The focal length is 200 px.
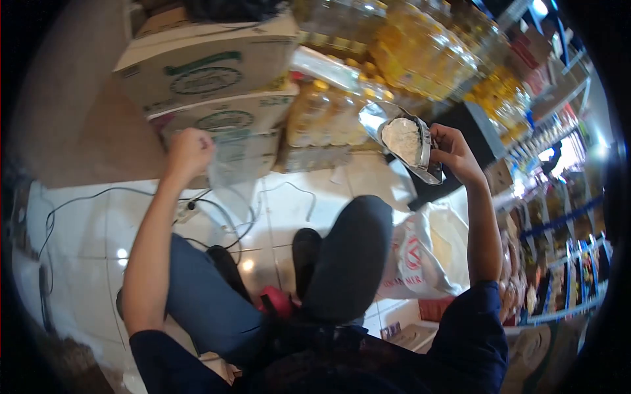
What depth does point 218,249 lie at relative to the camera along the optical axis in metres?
0.678

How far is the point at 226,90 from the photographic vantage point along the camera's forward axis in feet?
1.191

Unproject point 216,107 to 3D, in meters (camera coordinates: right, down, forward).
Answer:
(-0.221, -0.203, 0.397)

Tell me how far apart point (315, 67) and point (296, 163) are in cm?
45.3

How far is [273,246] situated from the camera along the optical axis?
747 mm

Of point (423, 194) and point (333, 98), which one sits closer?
point (333, 98)

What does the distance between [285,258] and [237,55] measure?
0.685m

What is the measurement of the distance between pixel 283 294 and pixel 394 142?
21.47 inches

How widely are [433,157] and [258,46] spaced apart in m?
0.358

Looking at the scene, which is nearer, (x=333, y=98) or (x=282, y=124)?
(x=333, y=98)

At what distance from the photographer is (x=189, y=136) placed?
0.253m

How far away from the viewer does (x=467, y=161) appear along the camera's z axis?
0.809 ft

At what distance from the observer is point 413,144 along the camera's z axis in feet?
0.965

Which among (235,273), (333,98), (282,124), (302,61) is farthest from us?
(235,273)

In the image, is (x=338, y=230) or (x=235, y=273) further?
(x=235, y=273)

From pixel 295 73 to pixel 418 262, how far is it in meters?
0.582

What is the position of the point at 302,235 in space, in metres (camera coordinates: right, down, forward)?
(-0.036, 0.157, 0.779)

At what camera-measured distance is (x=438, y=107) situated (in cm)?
74.3

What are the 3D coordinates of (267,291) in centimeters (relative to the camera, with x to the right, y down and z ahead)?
(-15.5, 33.5, 63.6)

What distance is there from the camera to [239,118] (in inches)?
16.97

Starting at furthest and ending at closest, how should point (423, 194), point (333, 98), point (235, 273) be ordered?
point (423, 194) → point (235, 273) → point (333, 98)

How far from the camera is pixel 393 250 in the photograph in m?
0.600

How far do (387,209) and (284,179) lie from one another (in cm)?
52.9
